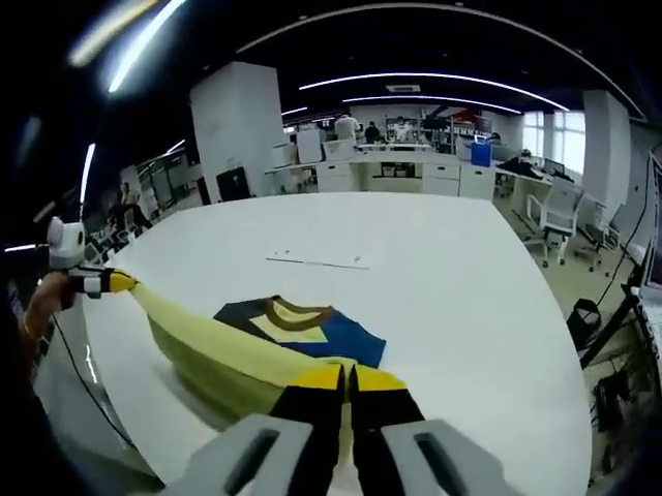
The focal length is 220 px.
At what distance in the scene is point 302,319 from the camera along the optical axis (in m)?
0.371

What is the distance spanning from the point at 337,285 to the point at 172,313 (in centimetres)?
32.4

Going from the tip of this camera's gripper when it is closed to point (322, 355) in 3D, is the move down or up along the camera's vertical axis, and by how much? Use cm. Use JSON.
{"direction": "down", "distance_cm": 8.2}

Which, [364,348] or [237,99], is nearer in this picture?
[364,348]

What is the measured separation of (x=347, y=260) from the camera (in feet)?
1.729

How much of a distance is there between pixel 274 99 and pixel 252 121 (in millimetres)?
698

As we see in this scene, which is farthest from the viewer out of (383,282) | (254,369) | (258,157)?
(258,157)

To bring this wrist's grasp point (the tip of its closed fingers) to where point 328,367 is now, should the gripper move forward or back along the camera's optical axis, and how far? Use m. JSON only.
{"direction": "back", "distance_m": 0.021}

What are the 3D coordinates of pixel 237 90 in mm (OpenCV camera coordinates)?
(-1358, -2242, 1886)

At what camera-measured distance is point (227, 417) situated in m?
0.212

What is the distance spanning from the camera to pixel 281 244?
64.1 cm

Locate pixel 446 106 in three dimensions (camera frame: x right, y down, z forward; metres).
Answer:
(2.927, -4.459, 4.464)

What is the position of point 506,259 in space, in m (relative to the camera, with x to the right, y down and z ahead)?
(0.425, -0.011, 0.452)

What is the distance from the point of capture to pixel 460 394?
0.224 m

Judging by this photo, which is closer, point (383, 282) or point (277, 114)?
point (383, 282)

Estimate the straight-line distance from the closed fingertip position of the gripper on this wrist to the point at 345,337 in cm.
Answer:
20.9

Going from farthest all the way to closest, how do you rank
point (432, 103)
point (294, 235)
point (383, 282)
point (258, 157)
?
point (432, 103), point (258, 157), point (294, 235), point (383, 282)

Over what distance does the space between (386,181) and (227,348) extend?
4.444 m

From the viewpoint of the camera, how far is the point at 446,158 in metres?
2.180

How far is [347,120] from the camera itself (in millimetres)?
3652

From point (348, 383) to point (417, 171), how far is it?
4829 millimetres

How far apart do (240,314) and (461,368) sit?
1.324 feet

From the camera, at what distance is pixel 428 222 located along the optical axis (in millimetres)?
666

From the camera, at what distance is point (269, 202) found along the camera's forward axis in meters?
1.095

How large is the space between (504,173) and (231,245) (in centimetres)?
243.4

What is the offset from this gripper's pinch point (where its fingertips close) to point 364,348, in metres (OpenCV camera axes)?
(0.021, 0.070, 0.177)

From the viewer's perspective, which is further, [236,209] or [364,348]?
[236,209]
